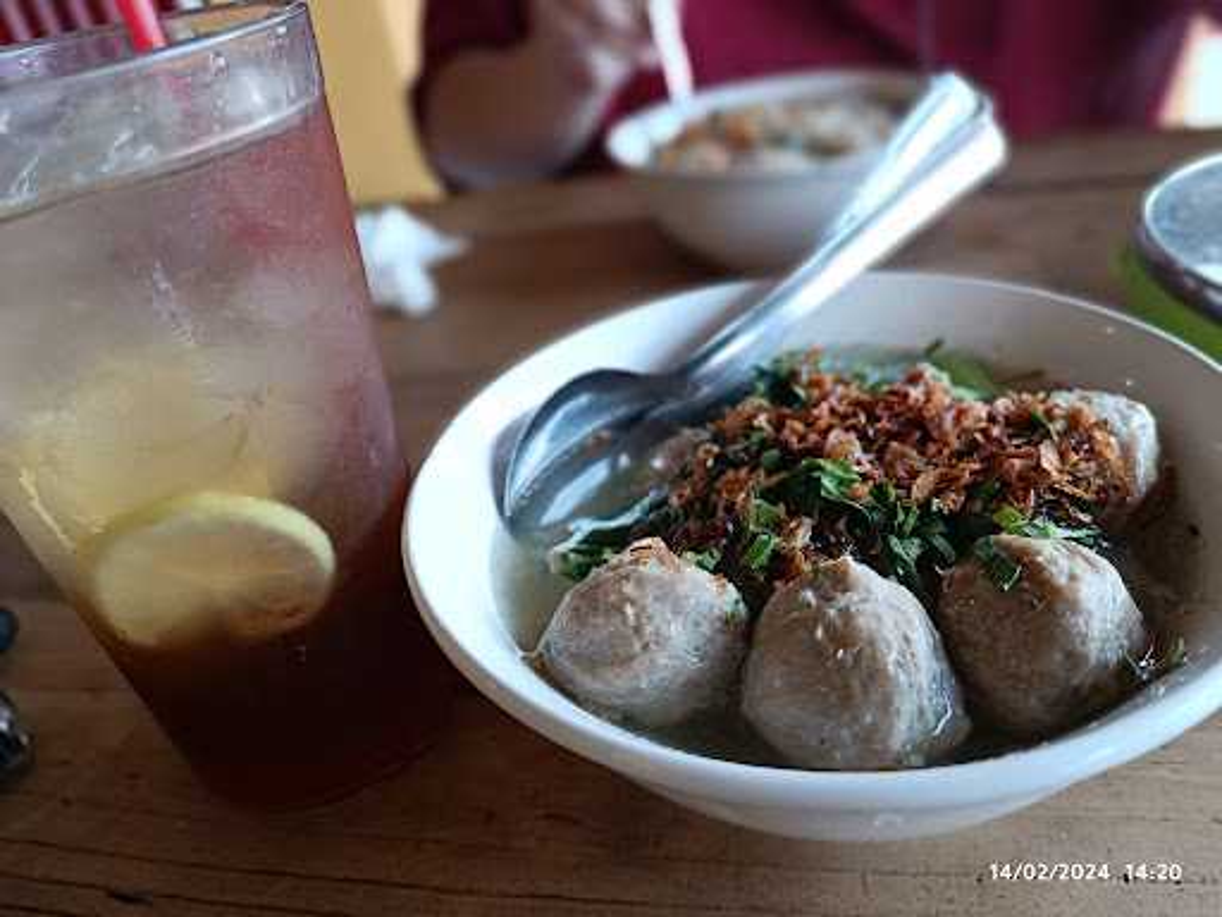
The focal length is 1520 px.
**Ignore everything else; how wide is the beef meatball at (850,674) in centimeters?**
3.7 centimetres

**Planning a pinch grasp on the spoon handle at (867,223): how wide is it in centimeters?**
1.6 centimetres

**How much does the lemon slice at (208,569) measure along its longest side in centimeters?**
4.8 centimetres

**Along the viewing direction, how far away is the white napkin in centimeters?**
52.8 centimetres

**Estimate depth: the spoon handle at (867,223). (Unit: centimeters)**
38.9 centimetres

**Compute the depth of the beef meatball at (850,674) in camera coordinates. (Unit: centimeters)**
27.2 centimetres

